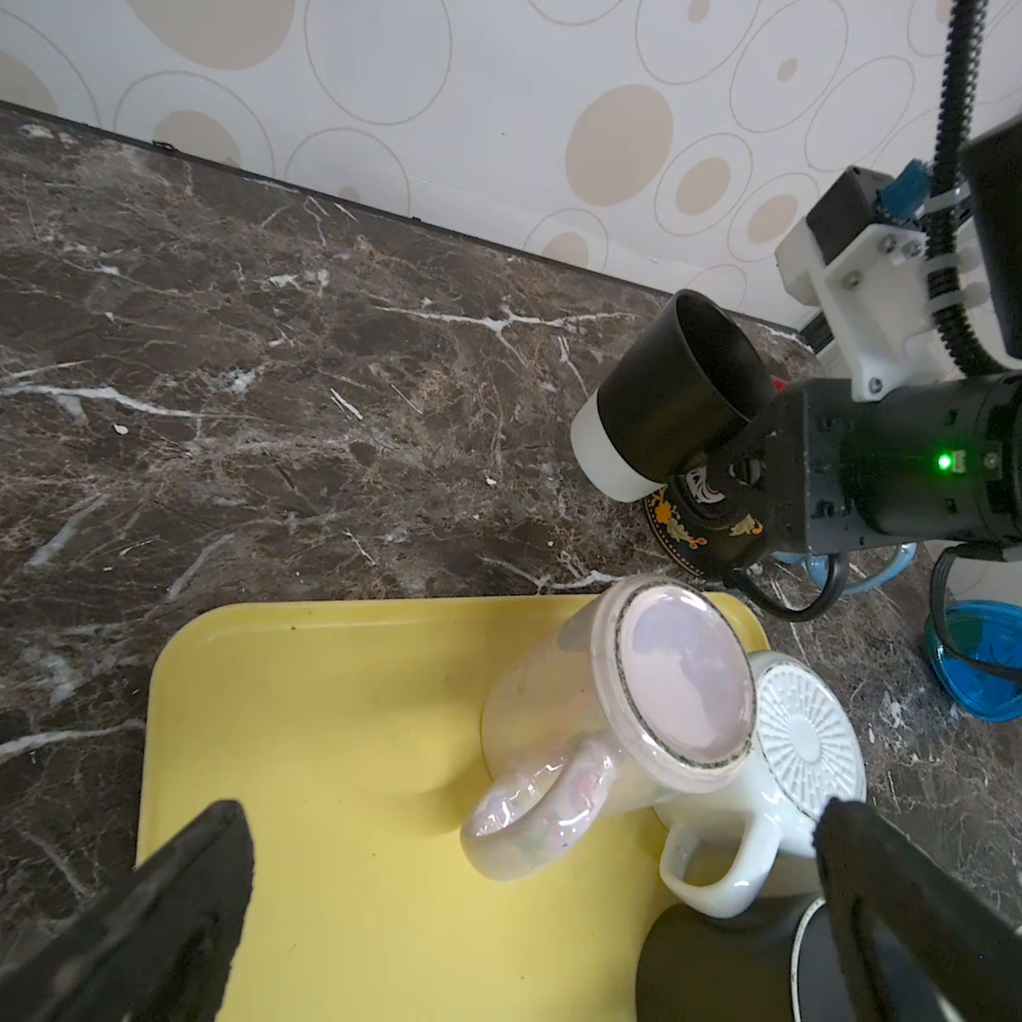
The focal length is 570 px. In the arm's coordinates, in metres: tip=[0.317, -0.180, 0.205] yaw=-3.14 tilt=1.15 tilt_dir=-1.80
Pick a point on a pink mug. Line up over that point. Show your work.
Pink mug: pixel (684, 682)
Going straight down, the gripper lands at: (316, 915)
Gap right in the image ≈ 0.106 m
Gap up in the image ≈ 0.069 m
Image right, in the arm's axes = (cos(yaw), sin(yaw)) = (cos(-3.14), sin(-3.14)) = (-1.000, -0.002)
Image up, in the arm's axes = (-sin(yaw), cos(yaw)) = (0.002, -1.000)
Move = gap right × image right + gap up × image up = 0.106 × (-1.000, -0.002) + 0.069 × (0.002, -1.000) = (-0.106, -0.069) m
Goal = tip + move = (0.317, -0.180) + (-0.106, -0.069) = (0.211, -0.249) m
Length of the move = √((-0.106)² + (-0.069)²) = 0.126 m
Lined up before moving (within 0.02 m)? 0.126 ≥ 0.02, so no
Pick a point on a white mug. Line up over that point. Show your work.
White mug: pixel (807, 735)
Going straight down, the gripper lands at: (316, 915)
Gap right in the image ≈ 0.210 m
Gap up in the image ≈ 0.071 m
Image right, in the arm's axes = (cos(yaw), sin(yaw)) = (cos(-3.14), sin(-3.14)) = (-1.000, -0.002)
Image up, in the arm's axes = (-sin(yaw), cos(yaw)) = (0.002, -1.000)
Move = gap right × image right + gap up × image up = 0.210 × (-1.000, -0.002) + 0.071 × (0.002, -1.000) = (-0.210, -0.071) m
Goal = tip + move = (0.317, -0.180) + (-0.210, -0.071) = (0.107, -0.251) m
Length of the move = √((-0.210)² + (-0.071)²) = 0.222 m
Lined up before moving (within 0.02 m)? 0.222 ≥ 0.02, so no
